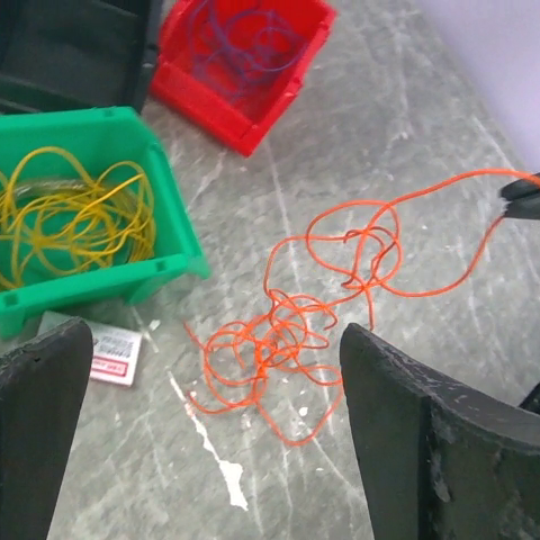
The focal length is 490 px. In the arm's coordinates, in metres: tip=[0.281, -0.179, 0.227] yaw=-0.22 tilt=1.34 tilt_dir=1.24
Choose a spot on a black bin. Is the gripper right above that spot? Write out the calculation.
Black bin: at (64, 51)
Spot straight below the gripper: (91, 418)
Offset right in the picture ~ -0.065 m
Offset up in the picture ~ 0.304 m
Picture right, in the arm's axes = (cos(yaw), sin(yaw)) = (cos(-0.22), sin(-0.22)) = (0.976, -0.218)
Picture up, in the arm's axes = (-sin(yaw), cos(yaw)) = (0.218, 0.976)
Move = offset right * picture right + offset up * picture up = -0.065 * (0.976, -0.218) + 0.304 * (0.218, 0.976) = (0.003, 0.311) m
Goal = tip + move = (0.281, -0.179) + (0.003, 0.311) = (0.284, 0.132) m
Length of the move = sqrt(0.003**2 + 0.311**2) = 0.311 m
Lined up (within 0.02 m)? 0.311 >= 0.02, so no
